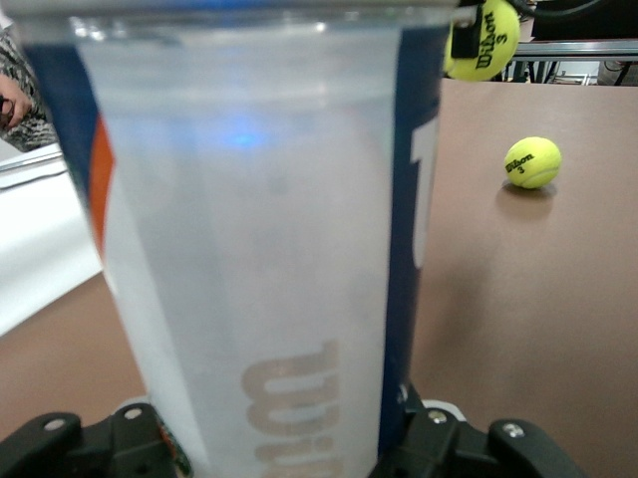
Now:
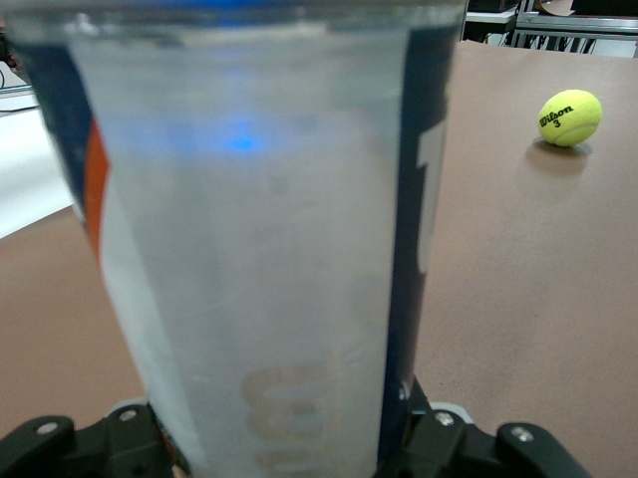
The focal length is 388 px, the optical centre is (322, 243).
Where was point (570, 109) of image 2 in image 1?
[531, 156]
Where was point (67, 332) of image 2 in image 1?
hidden
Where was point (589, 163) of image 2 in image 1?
[555, 202]
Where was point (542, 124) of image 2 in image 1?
[508, 170]
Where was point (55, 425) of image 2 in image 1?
on the gripper
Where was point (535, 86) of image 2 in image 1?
[502, 122]
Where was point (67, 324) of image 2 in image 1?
hidden
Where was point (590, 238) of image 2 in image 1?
[557, 286]
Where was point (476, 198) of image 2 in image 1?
[450, 252]
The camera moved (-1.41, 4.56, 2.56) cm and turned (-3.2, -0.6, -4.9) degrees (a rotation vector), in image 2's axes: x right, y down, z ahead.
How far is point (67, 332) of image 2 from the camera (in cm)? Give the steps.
Match in image 1: hidden, so can't triangulate
Depth ≈ 28.1 cm
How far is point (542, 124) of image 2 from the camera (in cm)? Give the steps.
Match in image 1: (508, 170)
Lens distortion: small
Without the rotation = (508, 170) rotated by (3.2, 0.6, 4.9) degrees = (522, 164)
Shift in y = 164 - 124 = 40 px
Pixels from centre = 164 - 243 = -79 px
Depth = (focal length · move down - pixels from centre · move ahead) / shift = (388 · 4.56 - (-79) · 2.56) / 40 = (1769.28 - (-202.24)) / 40 = 1971.52 / 40 = 49.3 cm
